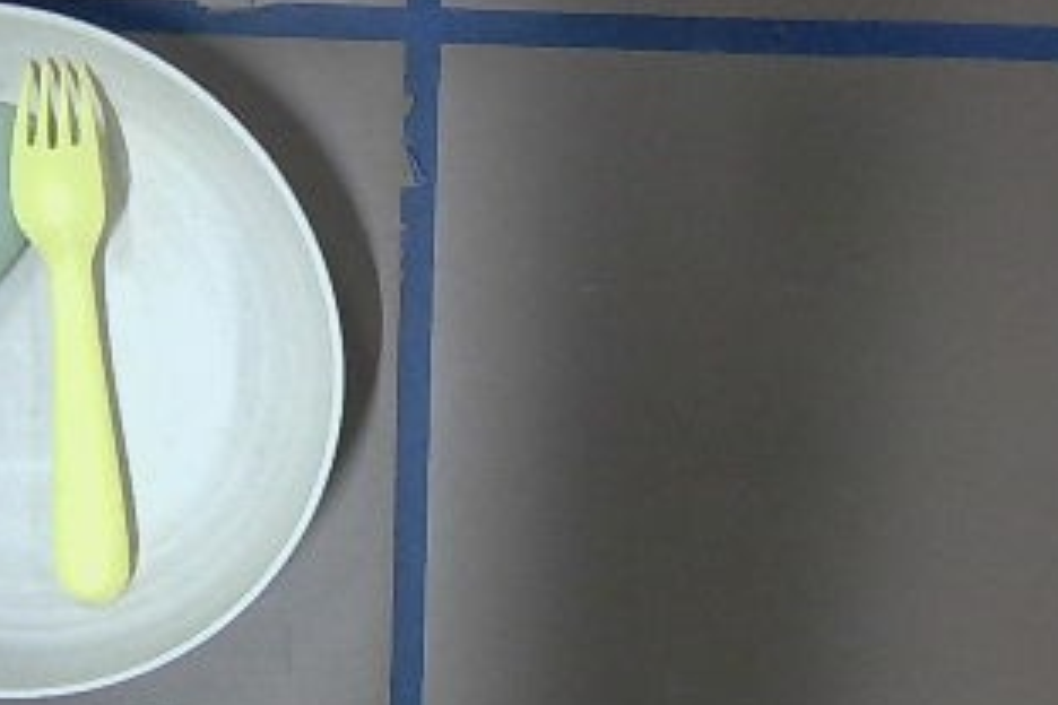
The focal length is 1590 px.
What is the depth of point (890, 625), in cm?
48.6
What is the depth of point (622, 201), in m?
0.46
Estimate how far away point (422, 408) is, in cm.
47.5
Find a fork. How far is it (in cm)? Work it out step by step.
Pixel: (59, 184)
Edge pixels: (50, 58), (87, 600)
Apparent size = sqrt((87 - 50)**2 + (600 - 58)**2) = 543 px
Real size ~ 15.7 cm
Distance from the camera = focal length * real size / apparent size = 1590 * 15.7 / 543 = 46.0 cm
